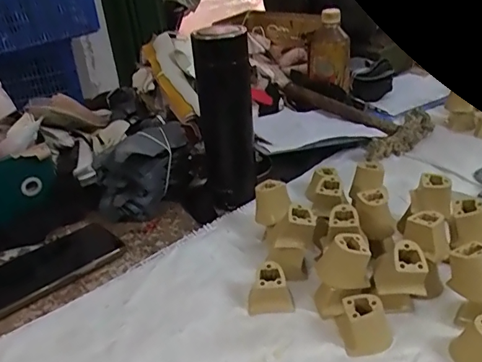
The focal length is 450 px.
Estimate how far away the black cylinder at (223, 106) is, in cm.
56.6
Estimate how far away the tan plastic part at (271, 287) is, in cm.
44.0
